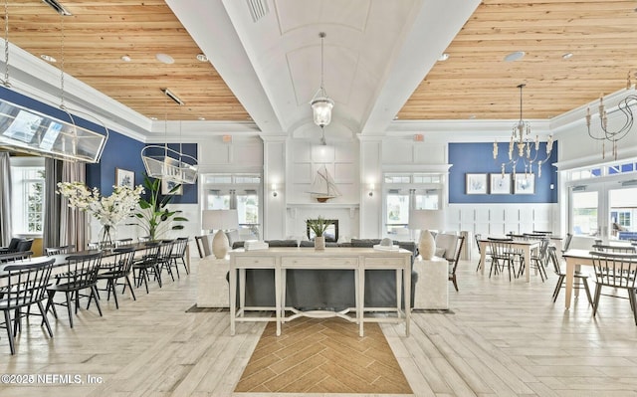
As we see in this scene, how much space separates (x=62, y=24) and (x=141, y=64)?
1100 mm

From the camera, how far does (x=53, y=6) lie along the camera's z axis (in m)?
3.29

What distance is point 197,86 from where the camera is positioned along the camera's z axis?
5656mm

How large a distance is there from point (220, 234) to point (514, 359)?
12.1 ft

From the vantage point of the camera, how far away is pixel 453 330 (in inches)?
139

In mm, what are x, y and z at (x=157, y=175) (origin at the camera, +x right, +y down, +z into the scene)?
(-2988, -425, 5703)

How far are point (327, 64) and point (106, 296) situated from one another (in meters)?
5.29

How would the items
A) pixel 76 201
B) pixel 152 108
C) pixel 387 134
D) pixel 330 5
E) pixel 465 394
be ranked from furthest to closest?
pixel 387 134 → pixel 152 108 → pixel 76 201 → pixel 330 5 → pixel 465 394

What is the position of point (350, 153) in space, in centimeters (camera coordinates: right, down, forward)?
(89, -123, 841)

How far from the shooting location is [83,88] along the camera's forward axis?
5.47 metres

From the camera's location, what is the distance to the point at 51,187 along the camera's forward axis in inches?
240

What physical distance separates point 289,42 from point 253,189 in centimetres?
489

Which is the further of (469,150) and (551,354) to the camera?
(469,150)

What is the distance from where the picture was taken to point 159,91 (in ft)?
19.2

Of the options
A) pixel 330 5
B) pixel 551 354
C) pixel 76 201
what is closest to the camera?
pixel 551 354

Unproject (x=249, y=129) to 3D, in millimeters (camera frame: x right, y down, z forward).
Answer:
(-1869, -1855, 8289)

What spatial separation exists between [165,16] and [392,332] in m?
4.45

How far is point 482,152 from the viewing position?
28.3ft

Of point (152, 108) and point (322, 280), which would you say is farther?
point (152, 108)

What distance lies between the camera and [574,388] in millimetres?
2398

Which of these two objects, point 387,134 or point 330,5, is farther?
point 387,134

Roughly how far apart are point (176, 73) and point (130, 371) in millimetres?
4360

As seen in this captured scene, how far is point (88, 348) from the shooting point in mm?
3061
